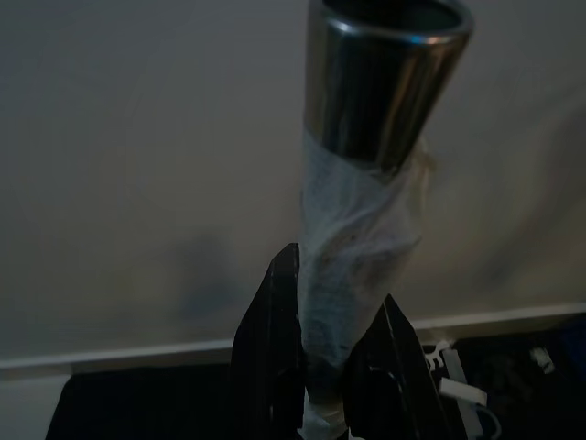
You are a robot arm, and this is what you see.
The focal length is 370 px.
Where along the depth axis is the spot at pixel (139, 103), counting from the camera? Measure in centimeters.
About 33.9 centimeters

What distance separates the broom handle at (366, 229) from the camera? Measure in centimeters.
About 5.5 centimeters

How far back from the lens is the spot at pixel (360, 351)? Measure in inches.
About 2.6 inches

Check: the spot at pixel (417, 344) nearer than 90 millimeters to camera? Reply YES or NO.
YES

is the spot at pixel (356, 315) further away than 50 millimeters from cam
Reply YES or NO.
YES

